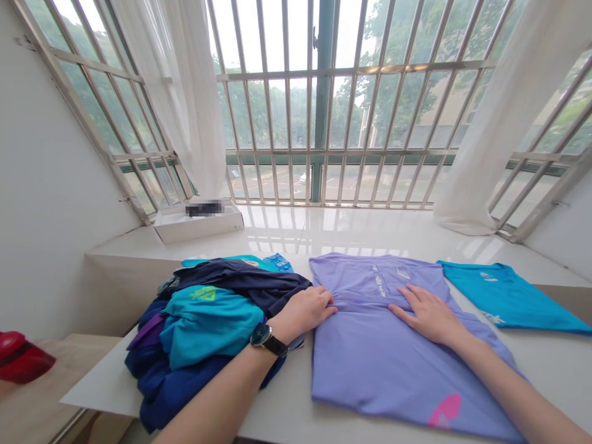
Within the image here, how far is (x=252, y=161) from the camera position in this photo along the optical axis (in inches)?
44.83

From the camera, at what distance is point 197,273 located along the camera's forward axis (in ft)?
1.406

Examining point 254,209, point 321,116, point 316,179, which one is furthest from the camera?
point 254,209

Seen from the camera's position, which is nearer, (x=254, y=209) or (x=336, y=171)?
(x=336, y=171)

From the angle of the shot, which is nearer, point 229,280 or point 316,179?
point 229,280

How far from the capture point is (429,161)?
98.9 cm

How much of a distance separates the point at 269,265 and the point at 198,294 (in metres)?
0.204

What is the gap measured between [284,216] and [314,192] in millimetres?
306

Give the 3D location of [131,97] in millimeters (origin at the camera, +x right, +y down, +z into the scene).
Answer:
(-735, -739, 864)

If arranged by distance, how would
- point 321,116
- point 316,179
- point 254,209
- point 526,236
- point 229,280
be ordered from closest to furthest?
point 229,280, point 526,236, point 321,116, point 316,179, point 254,209

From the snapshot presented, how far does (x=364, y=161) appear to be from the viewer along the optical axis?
100.9 cm

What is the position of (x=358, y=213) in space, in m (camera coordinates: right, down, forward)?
(0.404, -0.075, 1.227)

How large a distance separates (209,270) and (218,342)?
0.571 feet

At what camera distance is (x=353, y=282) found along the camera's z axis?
1.636 ft

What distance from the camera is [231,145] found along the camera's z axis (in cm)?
103.6

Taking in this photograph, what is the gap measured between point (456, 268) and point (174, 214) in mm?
1199

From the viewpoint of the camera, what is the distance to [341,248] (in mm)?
1488

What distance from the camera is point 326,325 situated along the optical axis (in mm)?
378

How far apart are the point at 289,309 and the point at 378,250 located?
124.8cm

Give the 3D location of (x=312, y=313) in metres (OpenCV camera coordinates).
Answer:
(0.031, 0.223, 0.353)

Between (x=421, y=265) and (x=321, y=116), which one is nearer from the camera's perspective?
(x=421, y=265)

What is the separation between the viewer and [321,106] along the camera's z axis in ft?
3.110

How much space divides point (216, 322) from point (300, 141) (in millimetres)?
1154
